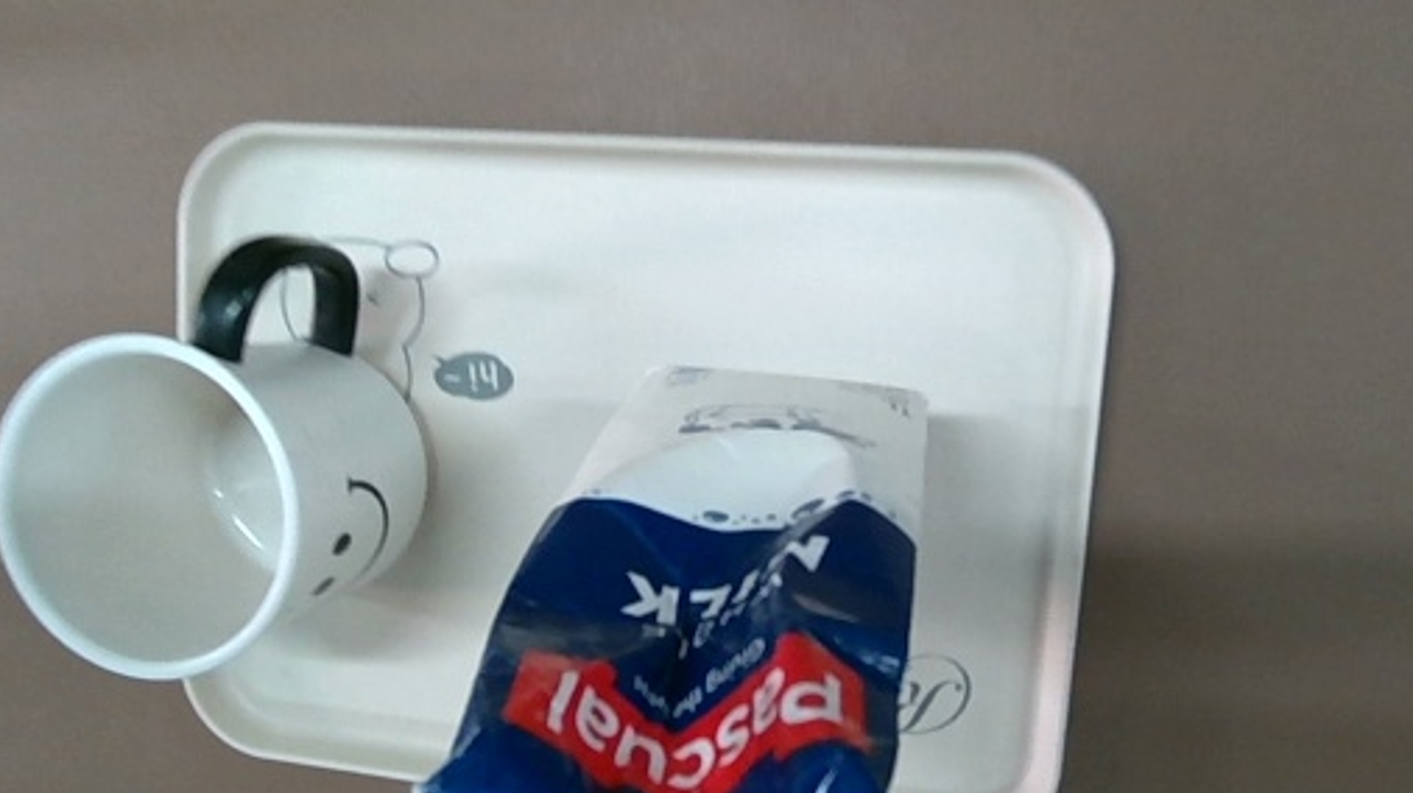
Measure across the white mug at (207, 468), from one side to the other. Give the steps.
Real size: about 8.6 cm
Opposite edges: (132, 336), (291, 615)
Apparent size = sqrt((291 - 132)^2 + (615 - 336)^2) = 321 px
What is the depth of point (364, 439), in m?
0.329
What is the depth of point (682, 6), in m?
0.341
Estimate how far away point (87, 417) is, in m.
0.311
